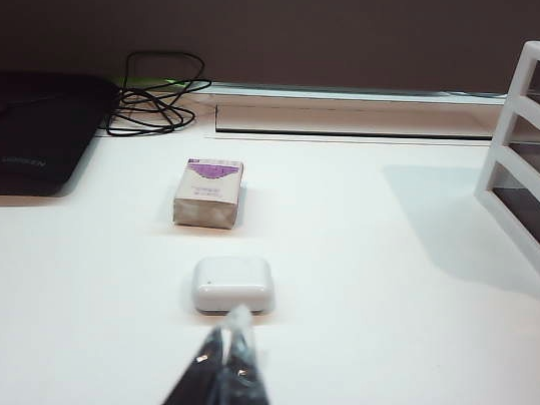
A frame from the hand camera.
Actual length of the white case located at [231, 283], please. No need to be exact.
0.06m.
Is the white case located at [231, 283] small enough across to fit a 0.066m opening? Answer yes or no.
Yes.
